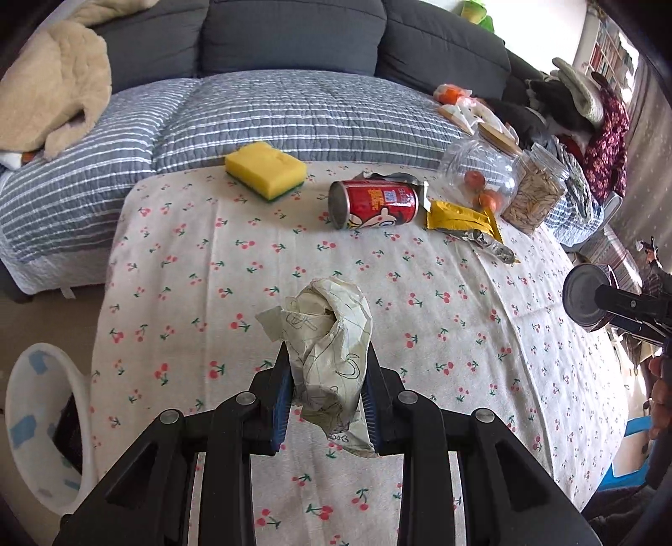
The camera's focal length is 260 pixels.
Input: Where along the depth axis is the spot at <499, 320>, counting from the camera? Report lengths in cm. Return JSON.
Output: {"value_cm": 22.7}
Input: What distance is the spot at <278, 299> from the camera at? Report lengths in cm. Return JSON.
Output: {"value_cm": 20.7}
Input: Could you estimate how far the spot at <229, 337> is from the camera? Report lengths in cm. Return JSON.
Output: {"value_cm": 18.0}
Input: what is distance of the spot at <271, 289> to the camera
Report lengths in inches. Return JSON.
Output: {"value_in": 8.3}
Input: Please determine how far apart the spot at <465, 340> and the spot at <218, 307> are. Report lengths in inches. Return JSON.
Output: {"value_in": 8.7}
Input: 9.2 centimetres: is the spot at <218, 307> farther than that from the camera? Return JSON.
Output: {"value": true}
